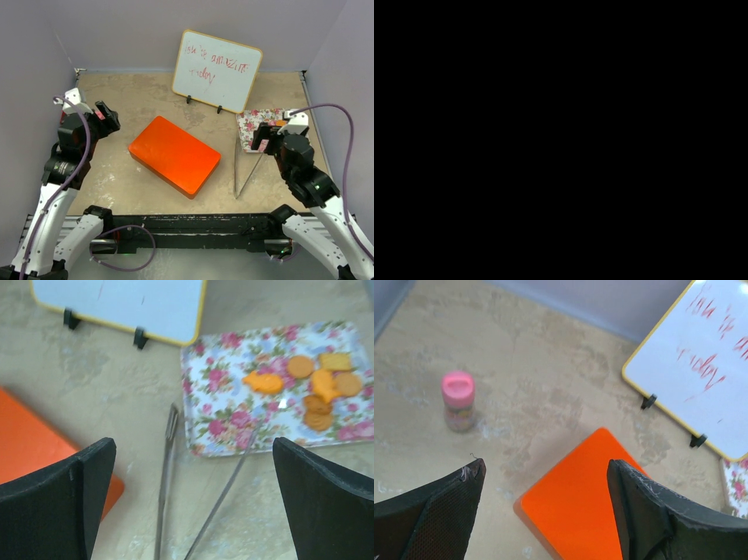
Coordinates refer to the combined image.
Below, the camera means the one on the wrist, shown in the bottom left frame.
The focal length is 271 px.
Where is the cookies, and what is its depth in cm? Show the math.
Position in the image: (316, 383)
Edges: (312, 390), (334, 381)
Size in the image = √((334 − 312)² + (390 − 381)²) = 24 px
Actual size ≈ 3.7 cm
Depth = focal length × actual size ÷ size in the image = 271 × 3.7 ÷ 24 = 41.8 cm
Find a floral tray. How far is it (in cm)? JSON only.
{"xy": [220, 386], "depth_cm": 44.2}
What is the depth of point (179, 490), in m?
0.390
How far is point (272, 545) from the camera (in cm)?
35.4
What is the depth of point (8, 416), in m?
0.378
